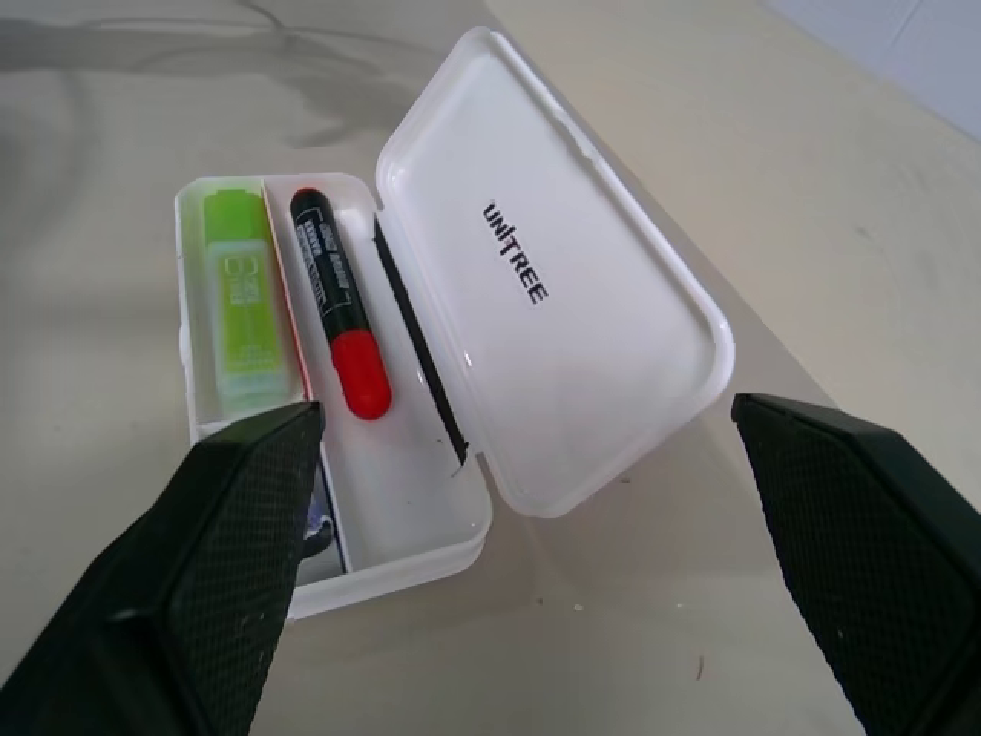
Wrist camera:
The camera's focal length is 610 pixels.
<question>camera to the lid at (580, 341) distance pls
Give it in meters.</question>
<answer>0.183 meters</answer>
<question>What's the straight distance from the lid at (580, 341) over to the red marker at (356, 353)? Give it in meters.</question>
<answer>0.086 meters</answer>
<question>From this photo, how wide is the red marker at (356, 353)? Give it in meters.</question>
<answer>0.017 meters</answer>
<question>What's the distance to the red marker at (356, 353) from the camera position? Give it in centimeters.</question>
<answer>22.4 centimeters</answer>
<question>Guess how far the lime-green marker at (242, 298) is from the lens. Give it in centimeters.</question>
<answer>23.6 centimeters</answer>
